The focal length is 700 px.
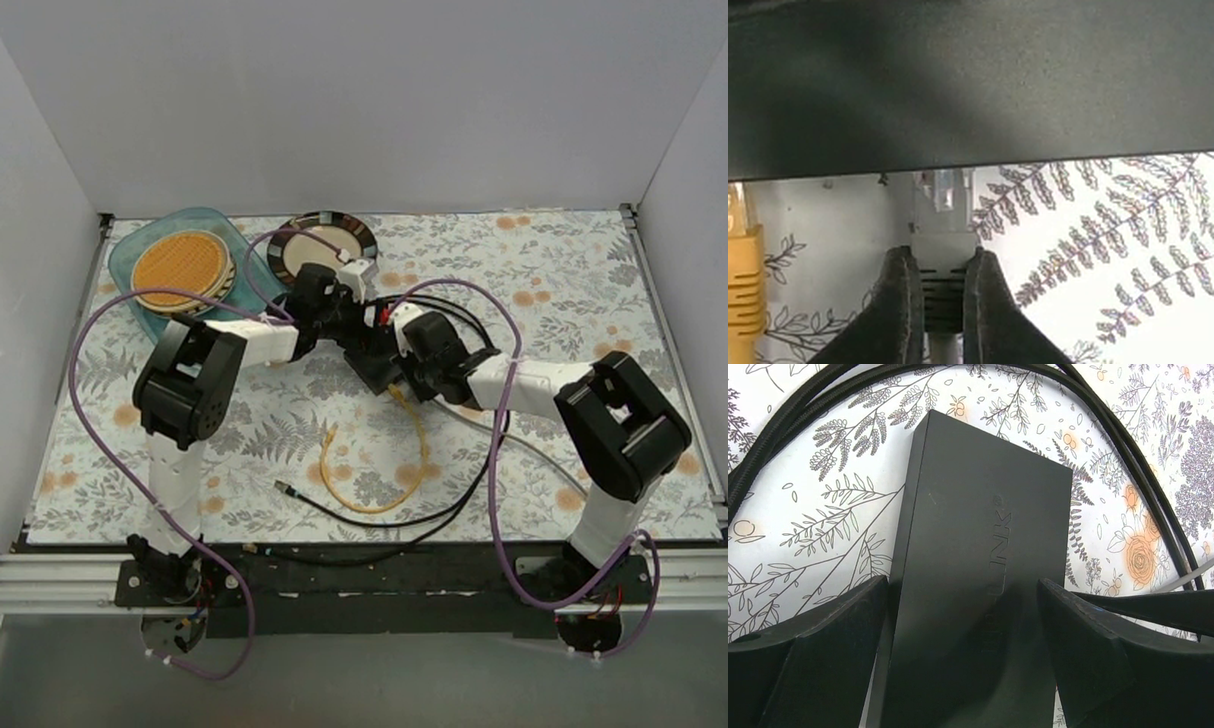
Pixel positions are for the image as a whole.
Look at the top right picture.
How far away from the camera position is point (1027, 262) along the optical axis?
0.157m

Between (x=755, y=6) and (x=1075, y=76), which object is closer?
(x=755, y=6)

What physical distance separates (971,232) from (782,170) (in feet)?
0.127

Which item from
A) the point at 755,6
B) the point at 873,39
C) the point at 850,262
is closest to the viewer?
the point at 755,6

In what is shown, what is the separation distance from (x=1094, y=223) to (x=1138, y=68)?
0.144 ft

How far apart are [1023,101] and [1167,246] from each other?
5.9 cm

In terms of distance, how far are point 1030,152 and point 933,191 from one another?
0.071 ft

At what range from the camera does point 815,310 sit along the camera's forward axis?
153 millimetres

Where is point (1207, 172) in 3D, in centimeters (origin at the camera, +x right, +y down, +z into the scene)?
(5.4, -0.2, 15.9)

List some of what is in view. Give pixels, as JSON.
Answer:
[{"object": "clear plug", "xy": [948, 202]}]

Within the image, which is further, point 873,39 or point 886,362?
point 873,39

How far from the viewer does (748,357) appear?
0.143 meters

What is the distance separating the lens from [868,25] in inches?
4.65

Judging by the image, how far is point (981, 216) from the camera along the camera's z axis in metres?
0.154

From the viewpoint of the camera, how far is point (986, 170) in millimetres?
152

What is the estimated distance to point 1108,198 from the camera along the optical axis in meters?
0.157

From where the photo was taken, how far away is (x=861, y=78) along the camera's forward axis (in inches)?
4.71

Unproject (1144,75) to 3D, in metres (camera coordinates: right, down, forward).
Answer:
(0.031, -0.019, 0.126)
